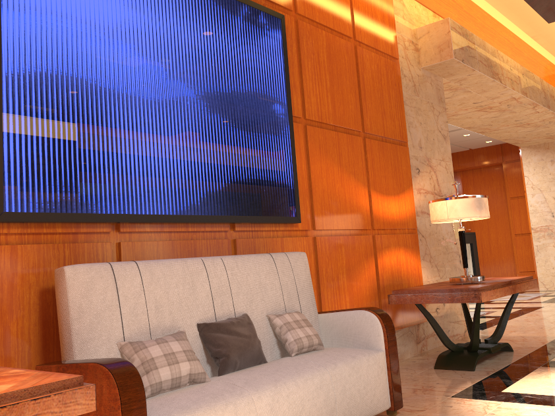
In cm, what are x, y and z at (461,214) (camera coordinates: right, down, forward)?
(139, 5, 437)

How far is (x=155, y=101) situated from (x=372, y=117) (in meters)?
2.34

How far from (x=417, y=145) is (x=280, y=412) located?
3.69 metres

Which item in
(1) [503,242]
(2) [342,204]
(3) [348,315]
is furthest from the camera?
(1) [503,242]

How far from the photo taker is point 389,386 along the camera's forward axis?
319 cm

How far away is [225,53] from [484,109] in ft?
17.7

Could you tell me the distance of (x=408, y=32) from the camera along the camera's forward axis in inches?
227

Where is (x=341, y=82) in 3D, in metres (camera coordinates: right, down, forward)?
(0.51, -1.00, 4.59)

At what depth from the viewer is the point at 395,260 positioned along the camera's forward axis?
489 cm

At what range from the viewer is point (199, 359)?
2.72m

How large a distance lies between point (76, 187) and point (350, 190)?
2.36 meters

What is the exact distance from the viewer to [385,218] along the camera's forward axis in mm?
4851

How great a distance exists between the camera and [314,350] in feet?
10.3

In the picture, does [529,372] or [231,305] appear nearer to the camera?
[231,305]

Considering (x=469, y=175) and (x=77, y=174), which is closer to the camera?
(x=77, y=174)

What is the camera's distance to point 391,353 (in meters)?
3.21

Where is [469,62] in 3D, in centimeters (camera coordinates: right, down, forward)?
(200, -151, 597)

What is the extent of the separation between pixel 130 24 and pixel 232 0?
2.84ft

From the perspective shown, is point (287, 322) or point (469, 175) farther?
point (469, 175)

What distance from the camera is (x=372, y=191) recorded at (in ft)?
15.6

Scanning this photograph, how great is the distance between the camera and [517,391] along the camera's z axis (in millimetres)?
3533

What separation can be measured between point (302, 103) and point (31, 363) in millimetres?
2517

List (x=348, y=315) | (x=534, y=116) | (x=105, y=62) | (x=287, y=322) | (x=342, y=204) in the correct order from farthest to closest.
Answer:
1. (x=534, y=116)
2. (x=342, y=204)
3. (x=348, y=315)
4. (x=287, y=322)
5. (x=105, y=62)
